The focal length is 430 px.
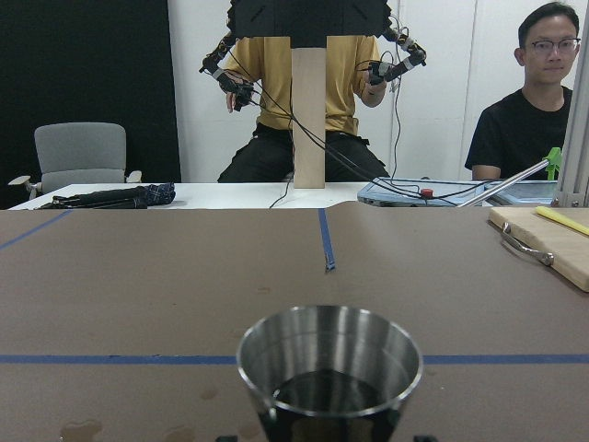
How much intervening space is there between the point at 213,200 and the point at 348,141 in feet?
2.124

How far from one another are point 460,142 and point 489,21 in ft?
2.171

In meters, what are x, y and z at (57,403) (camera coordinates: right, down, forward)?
(-0.146, 0.111, 0.261)

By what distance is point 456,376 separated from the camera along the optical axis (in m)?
0.283

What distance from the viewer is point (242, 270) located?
452 millimetres

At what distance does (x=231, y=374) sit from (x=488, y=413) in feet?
0.527

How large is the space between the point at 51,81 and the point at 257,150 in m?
1.387

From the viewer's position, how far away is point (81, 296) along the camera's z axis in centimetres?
39.8

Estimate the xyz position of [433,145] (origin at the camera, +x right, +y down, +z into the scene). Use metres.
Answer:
(0.817, -0.459, 2.536)

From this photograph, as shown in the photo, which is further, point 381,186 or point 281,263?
point 381,186

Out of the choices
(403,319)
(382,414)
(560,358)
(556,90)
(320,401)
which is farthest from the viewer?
(556,90)

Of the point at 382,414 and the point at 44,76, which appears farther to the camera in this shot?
the point at 44,76

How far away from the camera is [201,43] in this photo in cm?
234.1

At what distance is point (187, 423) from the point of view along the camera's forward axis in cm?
24.5

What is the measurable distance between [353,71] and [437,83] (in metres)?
0.995

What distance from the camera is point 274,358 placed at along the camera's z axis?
13.3 centimetres

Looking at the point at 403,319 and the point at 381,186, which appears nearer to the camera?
the point at 403,319

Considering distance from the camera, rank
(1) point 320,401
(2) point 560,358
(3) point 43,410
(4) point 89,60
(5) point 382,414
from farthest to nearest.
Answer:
(4) point 89,60
(2) point 560,358
(3) point 43,410
(1) point 320,401
(5) point 382,414

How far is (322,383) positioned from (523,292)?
1.075ft

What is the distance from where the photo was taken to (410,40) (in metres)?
1.197

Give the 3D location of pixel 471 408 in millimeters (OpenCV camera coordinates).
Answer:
(105, 110, 254)

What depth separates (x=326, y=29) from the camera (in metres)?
1.152

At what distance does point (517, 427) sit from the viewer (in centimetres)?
23.8
